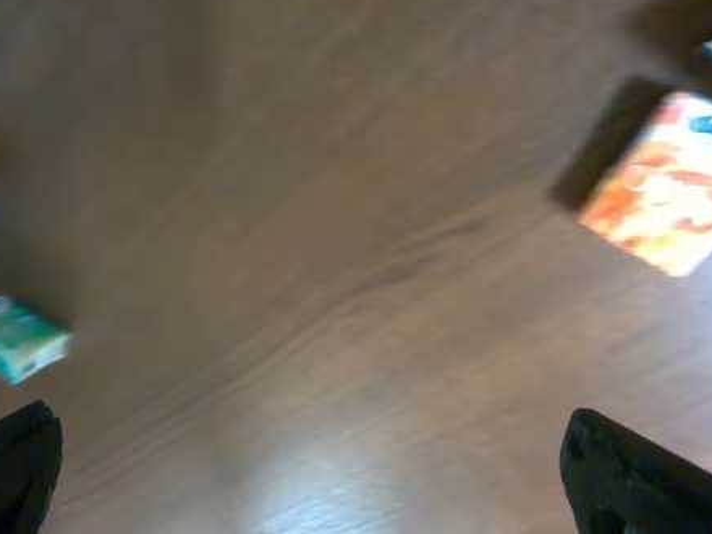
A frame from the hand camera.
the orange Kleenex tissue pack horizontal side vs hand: Right.
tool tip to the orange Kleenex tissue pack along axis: 16 cm.
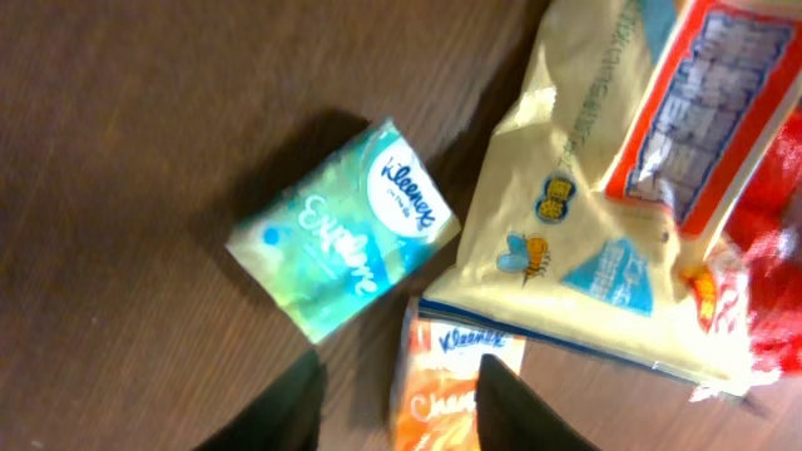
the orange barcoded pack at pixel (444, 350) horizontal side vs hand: Right.
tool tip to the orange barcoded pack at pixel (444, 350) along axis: 6 cm.
